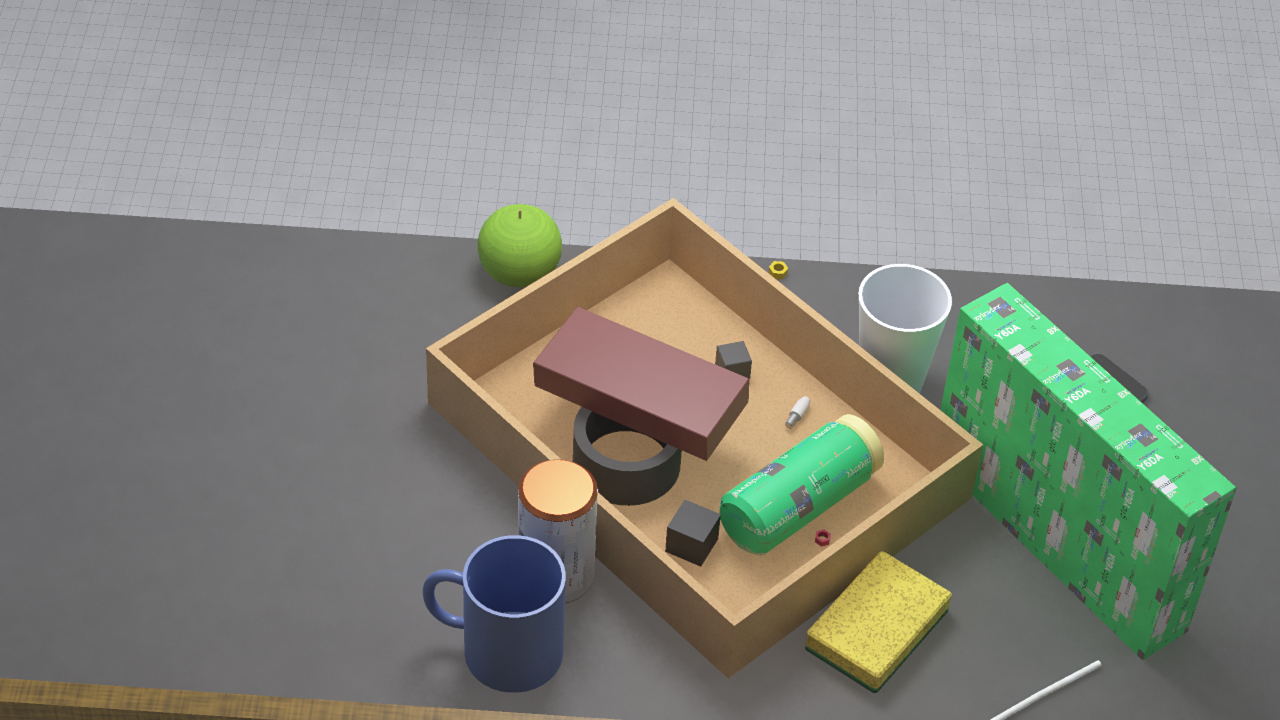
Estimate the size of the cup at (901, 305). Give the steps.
True size ≈ 9.7 cm
Edge pixels: (881, 363), (916, 266)
Apparent size = √((916 - 881)² + (363 - 266)²) = 103 px
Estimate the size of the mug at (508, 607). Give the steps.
True size ≈ 12.7 cm
Edge pixels: (475, 550), (549, 679)
Apparent size = √((549 - 475)² + (679 - 550)²) = 149 px
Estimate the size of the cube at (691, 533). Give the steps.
True size ≈ 4.9 cm
Edge pixels: (681, 558), (703, 507)
Apparent size = √((703 - 681)² + (558 - 507)²) = 56 px
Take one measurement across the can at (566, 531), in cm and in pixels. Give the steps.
True size ≈ 6.4 cm
Edge pixels: (518, 531), (595, 531)
Apparent size = 595 - 518 = 77 px
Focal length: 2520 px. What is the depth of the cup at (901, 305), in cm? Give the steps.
Distance = focal length × true size / apparent size = 2520 × 9.7 / 103 = 237.3 cm
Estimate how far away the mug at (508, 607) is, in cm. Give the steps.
Distance = focal length × true size / apparent size = 2520 × 12.7 / 149 = 214.8 cm
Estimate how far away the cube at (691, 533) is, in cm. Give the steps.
Distance = focal length × true size / apparent size = 2520 × 4.9 / 56 = 220.5 cm
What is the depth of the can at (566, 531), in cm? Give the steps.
Distance = focal length × true size / apparent size = 2520 × 6.4 / 77 = 209.5 cm
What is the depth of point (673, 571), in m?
2.095
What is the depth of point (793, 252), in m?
3.425
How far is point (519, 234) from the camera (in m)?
2.357
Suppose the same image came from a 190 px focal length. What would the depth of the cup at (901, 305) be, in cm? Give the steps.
Distance = focal length × true size / apparent size = 190 × 9.7 / 103 = 17.9 cm
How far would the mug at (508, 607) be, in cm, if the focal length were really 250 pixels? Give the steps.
Distance = focal length × true size / apparent size = 250 × 12.7 / 149 = 21.3 cm
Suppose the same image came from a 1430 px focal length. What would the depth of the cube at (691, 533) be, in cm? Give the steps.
Distance = focal length × true size / apparent size = 1430 × 4.9 / 56 = 125.1 cm
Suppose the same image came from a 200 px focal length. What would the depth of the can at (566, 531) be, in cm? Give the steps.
Distance = focal length × true size / apparent size = 200 × 6.4 / 77 = 16.6 cm
